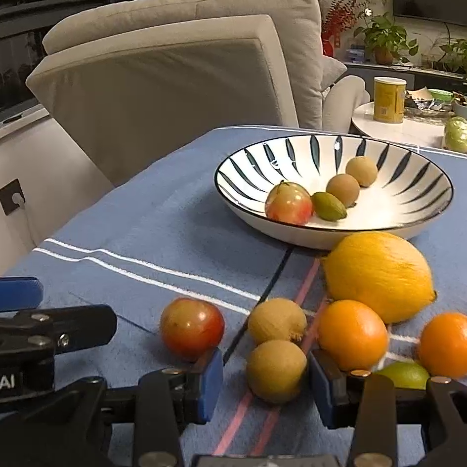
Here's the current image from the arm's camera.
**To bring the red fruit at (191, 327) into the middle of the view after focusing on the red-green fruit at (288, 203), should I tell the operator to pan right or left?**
left

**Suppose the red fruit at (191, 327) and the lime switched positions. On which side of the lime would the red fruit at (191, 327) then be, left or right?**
right

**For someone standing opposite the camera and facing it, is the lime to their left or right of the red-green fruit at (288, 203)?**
left

